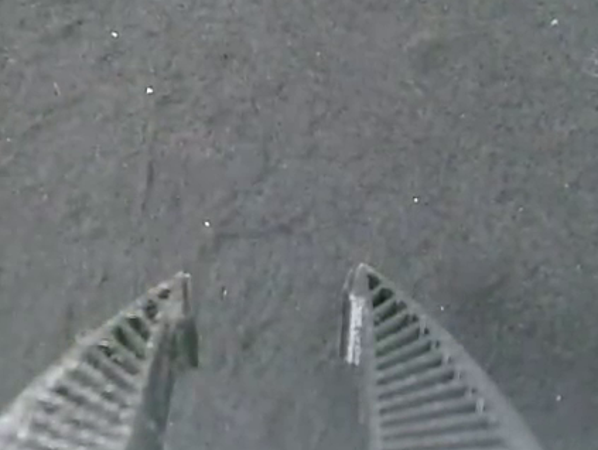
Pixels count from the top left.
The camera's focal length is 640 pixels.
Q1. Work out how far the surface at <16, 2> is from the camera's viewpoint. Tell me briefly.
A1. Somewhere near 0.197 metres.

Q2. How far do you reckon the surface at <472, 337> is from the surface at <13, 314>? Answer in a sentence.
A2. It comes to 0.121 metres.

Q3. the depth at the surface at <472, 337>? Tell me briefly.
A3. 0.168 metres or so.

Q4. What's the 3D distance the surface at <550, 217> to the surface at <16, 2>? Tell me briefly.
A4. Around 0.172 metres.

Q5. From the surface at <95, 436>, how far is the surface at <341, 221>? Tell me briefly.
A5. approx 0.102 metres

